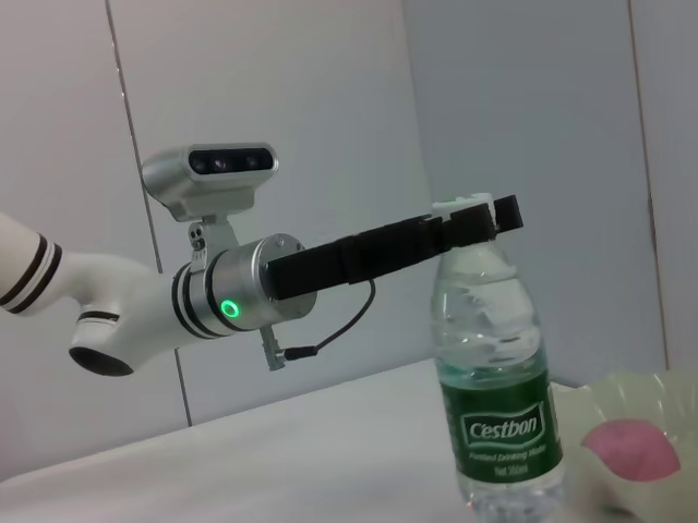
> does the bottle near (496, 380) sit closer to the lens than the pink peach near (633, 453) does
yes
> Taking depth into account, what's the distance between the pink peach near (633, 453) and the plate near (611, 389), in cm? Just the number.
14.1
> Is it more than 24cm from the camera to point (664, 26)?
yes
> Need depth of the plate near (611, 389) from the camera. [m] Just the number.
0.582
